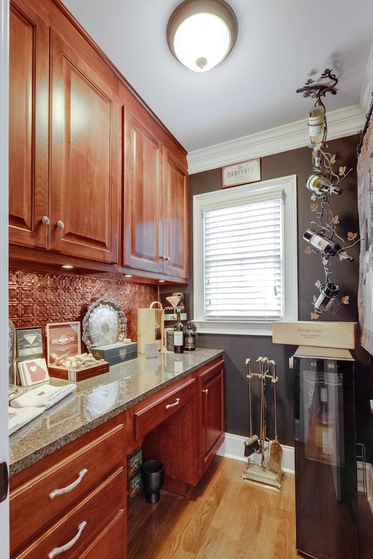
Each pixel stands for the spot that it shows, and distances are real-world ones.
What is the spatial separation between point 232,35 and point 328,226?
4.33 ft

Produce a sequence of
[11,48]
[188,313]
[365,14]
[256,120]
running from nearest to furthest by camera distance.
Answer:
[11,48]
[365,14]
[256,120]
[188,313]

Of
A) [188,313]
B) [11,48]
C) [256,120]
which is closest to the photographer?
[11,48]

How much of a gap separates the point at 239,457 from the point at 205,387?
814 mm

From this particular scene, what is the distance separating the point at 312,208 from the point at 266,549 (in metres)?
2.12

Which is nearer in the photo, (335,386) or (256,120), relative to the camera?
(335,386)

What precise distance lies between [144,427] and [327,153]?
2.20 metres

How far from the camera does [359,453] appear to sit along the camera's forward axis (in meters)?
1.90

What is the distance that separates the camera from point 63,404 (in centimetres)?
110

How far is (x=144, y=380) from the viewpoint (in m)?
1.44

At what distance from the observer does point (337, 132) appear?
2066 millimetres

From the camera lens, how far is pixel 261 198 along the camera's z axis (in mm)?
2289

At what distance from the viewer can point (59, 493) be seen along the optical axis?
0.81m

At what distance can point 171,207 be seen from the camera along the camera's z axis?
2.25 metres

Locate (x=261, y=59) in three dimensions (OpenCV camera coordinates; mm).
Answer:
(415, -1217, 1565)

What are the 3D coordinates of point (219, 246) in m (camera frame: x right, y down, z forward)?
(0.29, -0.28, 2.46)

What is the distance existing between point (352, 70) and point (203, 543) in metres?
2.78

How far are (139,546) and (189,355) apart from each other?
1.12m

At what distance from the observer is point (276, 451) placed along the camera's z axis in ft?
6.66

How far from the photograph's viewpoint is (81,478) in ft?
2.93

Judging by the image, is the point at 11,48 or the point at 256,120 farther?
the point at 256,120

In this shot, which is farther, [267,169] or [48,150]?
[267,169]

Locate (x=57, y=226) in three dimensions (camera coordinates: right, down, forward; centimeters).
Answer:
(-57, -23, 122)
